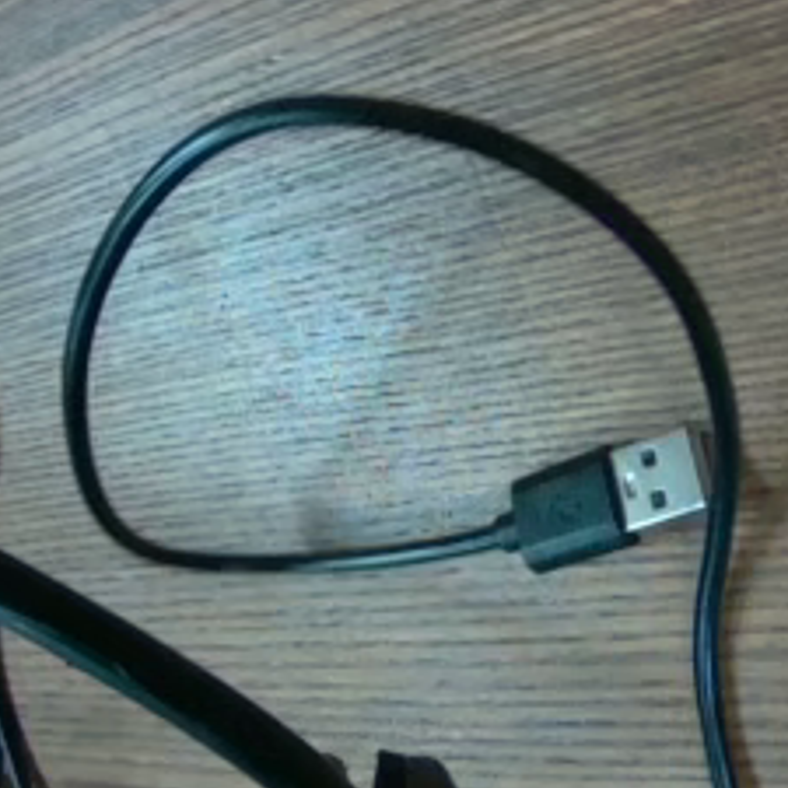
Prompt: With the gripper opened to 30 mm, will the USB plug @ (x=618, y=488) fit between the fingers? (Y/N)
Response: Y

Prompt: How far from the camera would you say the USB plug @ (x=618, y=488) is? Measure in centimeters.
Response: 16.3 cm

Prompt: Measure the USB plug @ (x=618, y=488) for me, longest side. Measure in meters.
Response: 0.030 m

